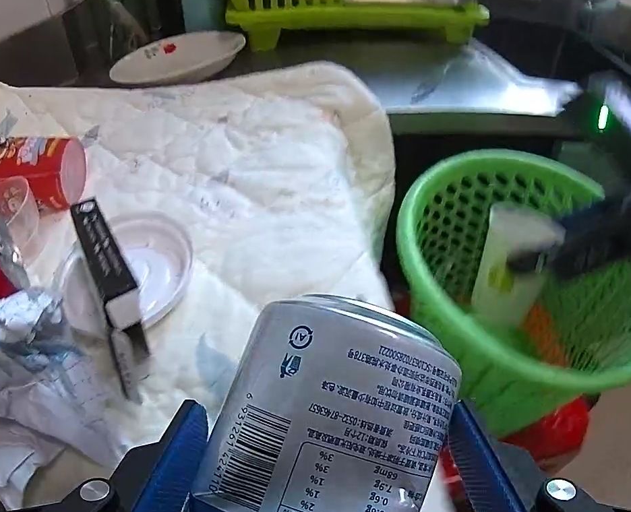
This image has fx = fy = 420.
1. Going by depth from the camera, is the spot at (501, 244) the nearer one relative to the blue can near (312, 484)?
nope
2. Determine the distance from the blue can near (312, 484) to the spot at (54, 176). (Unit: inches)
11.6in
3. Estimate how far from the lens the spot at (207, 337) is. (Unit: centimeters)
21.8cm
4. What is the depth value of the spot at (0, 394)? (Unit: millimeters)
137mm
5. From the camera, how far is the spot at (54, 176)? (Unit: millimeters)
271mm
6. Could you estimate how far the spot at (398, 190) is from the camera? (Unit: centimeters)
47.0cm
